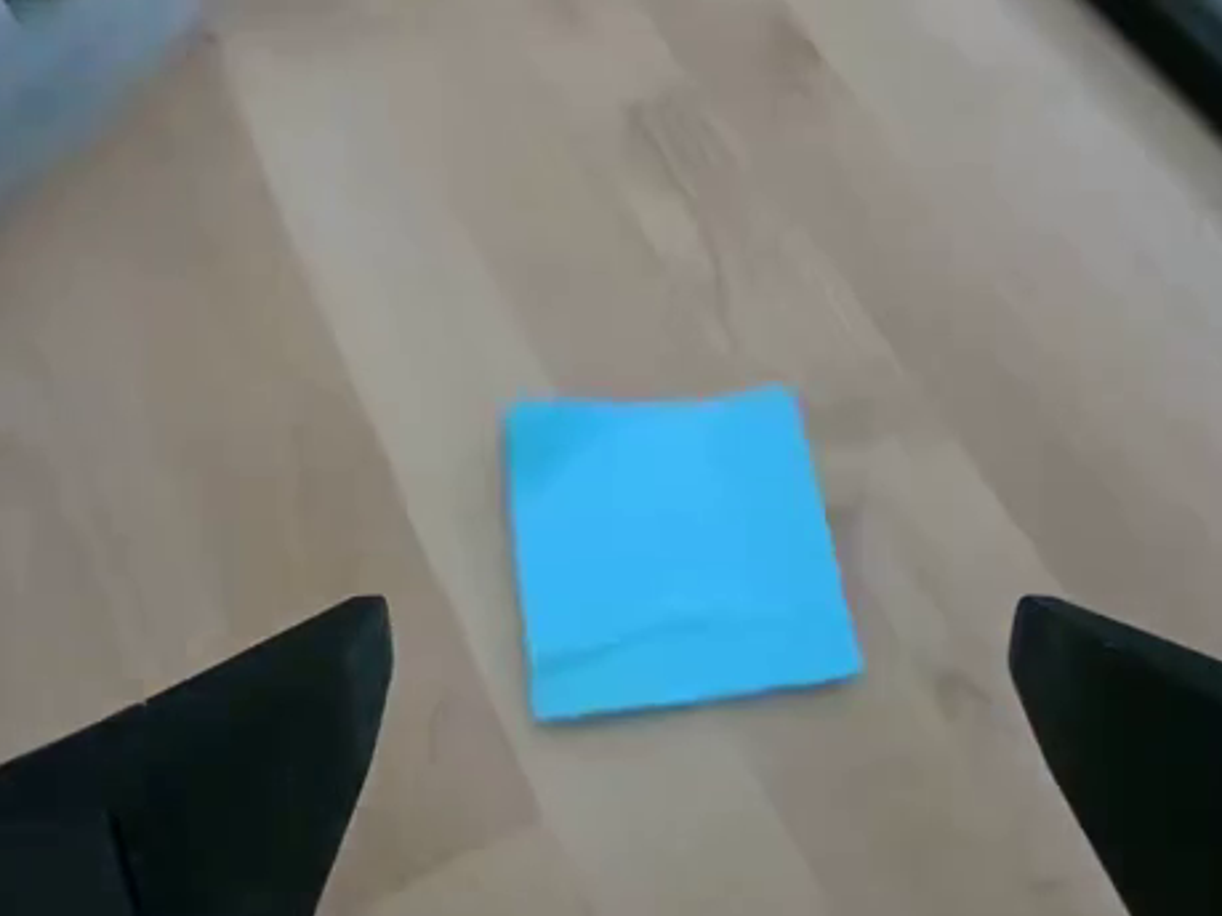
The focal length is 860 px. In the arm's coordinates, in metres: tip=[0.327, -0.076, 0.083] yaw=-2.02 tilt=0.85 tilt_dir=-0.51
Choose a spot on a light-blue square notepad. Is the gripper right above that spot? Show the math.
Light-blue square notepad: pixel (680, 584)
Going straight down, the gripper lands at: (635, 756)
Error right in the image ≈ 0.011 m
Error up in the image ≈ 0.037 m
Image right, in the arm's axes = (cos(yaw), sin(yaw)) = (cos(-2.02), sin(-2.02)) = (-0.434, -0.901)
Image up, in the arm's axes = (-sin(yaw), cos(yaw)) = (0.901, -0.434)
Move = error right × image right + error up × image up = 0.011 × (-0.434, -0.901) + 0.037 × (0.901, -0.434) = (0.029, -0.026) m
New position = tip + move = (0.327, -0.076) + (0.029, -0.026) = (0.356, -0.102) m
Distance to move = √(0.029² + (-0.026)²) = 0.039 m
Lined up (within 0.02 m)? 0.039 ≥ 0.02, so no
